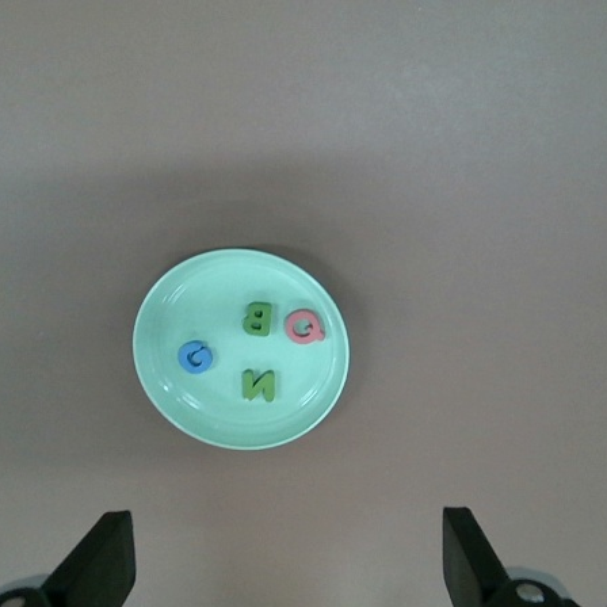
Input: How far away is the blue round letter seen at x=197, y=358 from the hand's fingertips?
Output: 35.5 centimeters
